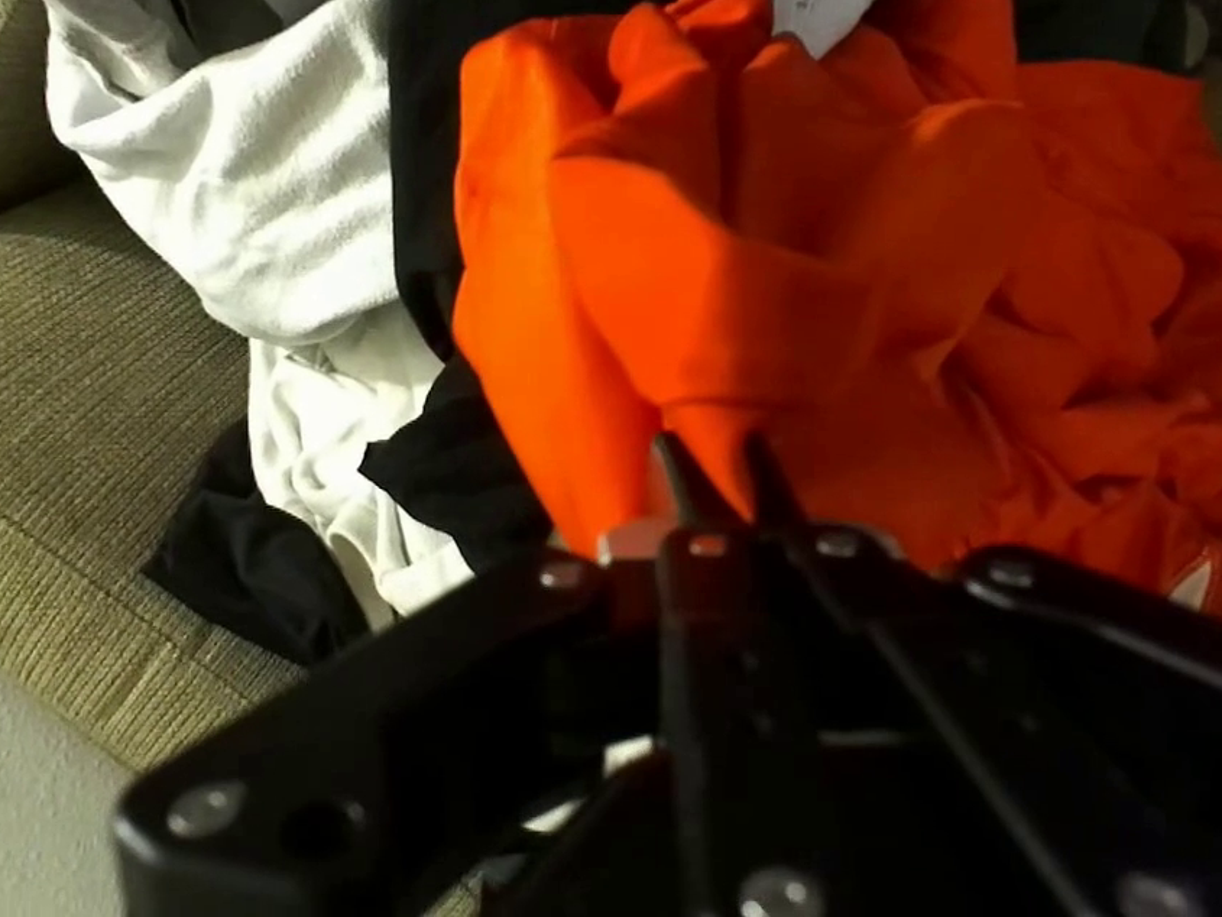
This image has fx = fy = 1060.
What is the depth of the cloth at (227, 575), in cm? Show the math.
Physical size: about 7.8 cm
Endpoints: (184, 604), (306, 526)
Apparent size = sqrt((306 - 184)^2 + (604 - 526)^2) = 145 px
Distance from the camera = focal length * physical size / apparent size = 1060 * 7.8 / 145 = 57.0 cm
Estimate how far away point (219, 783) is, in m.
0.09
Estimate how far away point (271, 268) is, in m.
0.51
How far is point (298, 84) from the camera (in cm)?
45.4
